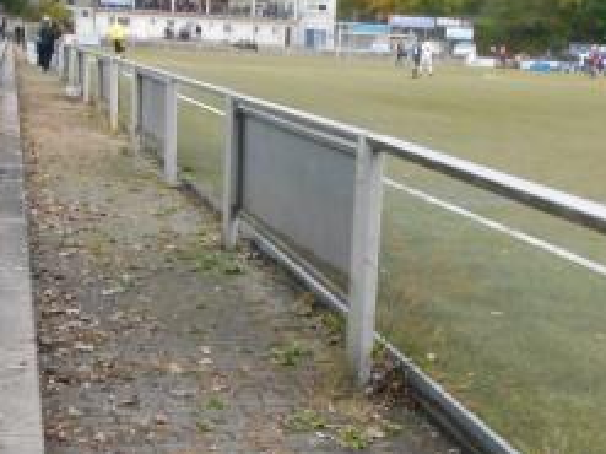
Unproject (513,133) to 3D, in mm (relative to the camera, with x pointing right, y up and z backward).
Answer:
(3705, 1628, -20025)

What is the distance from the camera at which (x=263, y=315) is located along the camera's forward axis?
700 cm

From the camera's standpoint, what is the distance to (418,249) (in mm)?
8900

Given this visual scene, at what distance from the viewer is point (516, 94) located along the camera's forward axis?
37.0m

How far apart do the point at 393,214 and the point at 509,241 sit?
1.51 metres

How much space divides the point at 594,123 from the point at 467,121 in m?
2.95

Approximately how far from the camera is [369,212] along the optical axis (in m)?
5.47

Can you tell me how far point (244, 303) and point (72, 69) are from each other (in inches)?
899

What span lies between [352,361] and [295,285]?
2.01 metres

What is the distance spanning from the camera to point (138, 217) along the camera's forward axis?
10.4m

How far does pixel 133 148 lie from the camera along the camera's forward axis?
15.7 metres

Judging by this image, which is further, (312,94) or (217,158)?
(312,94)

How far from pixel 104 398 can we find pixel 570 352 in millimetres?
2494

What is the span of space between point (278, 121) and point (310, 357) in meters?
1.98

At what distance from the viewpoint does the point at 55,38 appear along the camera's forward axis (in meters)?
40.3

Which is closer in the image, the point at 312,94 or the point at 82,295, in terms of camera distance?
the point at 82,295

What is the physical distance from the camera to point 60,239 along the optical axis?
9218mm

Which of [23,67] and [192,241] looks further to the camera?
[23,67]

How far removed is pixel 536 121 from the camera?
23603 millimetres

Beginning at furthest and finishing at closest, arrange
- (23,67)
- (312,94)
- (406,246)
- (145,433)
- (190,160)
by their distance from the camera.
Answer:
(23,67) > (312,94) > (190,160) > (406,246) > (145,433)

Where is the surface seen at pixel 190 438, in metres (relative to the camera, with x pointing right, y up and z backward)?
(-0.48, -0.90, -4.85)

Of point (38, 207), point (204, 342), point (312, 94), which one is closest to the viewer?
point (204, 342)

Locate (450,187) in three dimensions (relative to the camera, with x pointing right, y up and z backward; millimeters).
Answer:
(1589, 419, -12293)
